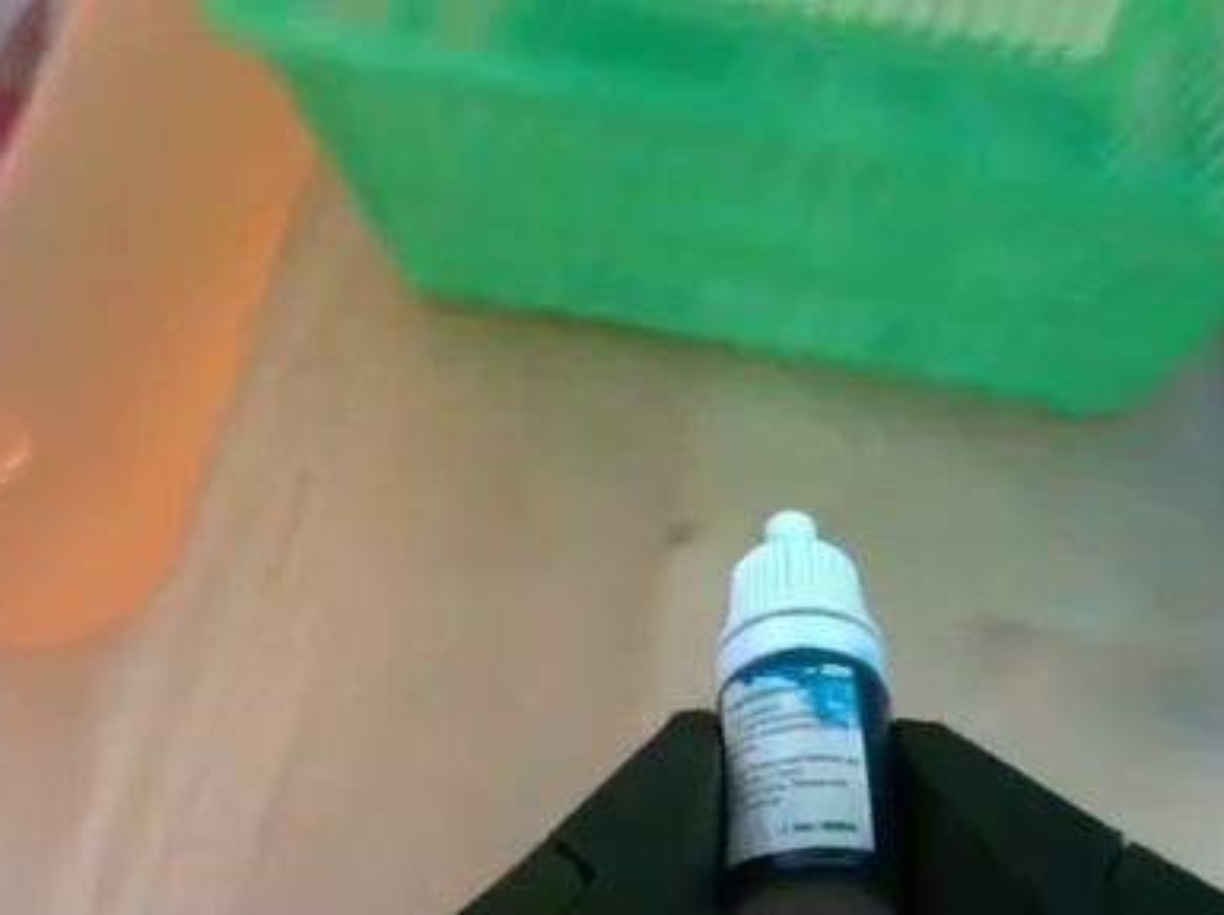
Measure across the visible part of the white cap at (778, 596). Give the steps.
Real size ≈ 1.4 cm
Opposite edges: (732, 598), (862, 593)
Size in the image = √((862 − 732)² + (598 − 593)²) = 130 px
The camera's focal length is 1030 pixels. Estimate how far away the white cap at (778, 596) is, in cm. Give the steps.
Depth = focal length × real size / size in the image = 1030 × 1.4 / 130 = 11.1 cm
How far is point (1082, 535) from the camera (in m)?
0.163
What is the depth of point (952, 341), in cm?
16.1
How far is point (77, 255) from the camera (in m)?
0.174
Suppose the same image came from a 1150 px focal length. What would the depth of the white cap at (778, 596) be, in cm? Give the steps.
Depth = focal length × real size / size in the image = 1150 × 1.4 / 130 = 12.4 cm
